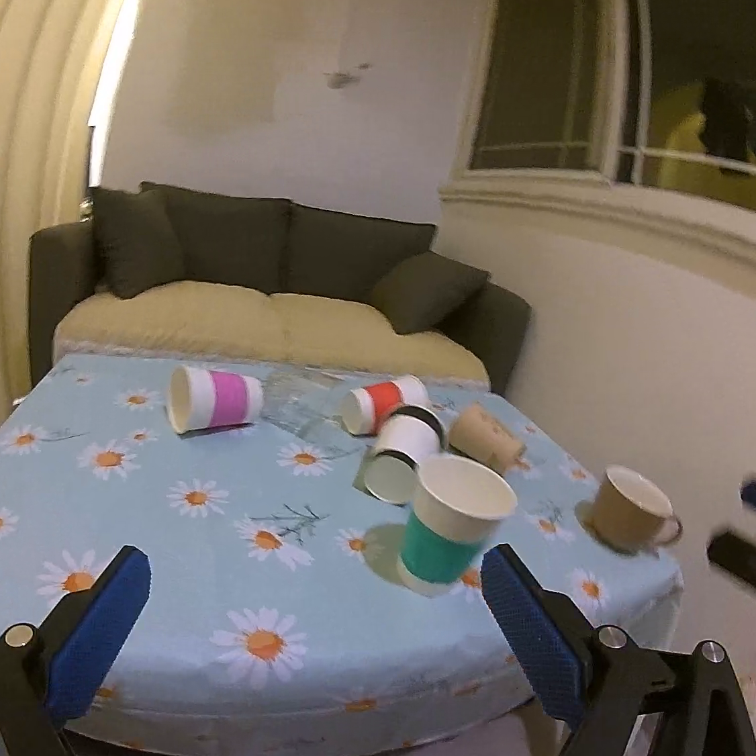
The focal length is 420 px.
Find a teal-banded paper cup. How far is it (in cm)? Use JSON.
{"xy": [459, 501], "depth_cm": 26.2}
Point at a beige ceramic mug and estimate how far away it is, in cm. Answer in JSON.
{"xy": [631, 513], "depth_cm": 34.9}
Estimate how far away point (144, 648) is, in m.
0.210
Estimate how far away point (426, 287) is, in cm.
115.1
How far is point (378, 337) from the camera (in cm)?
106.1
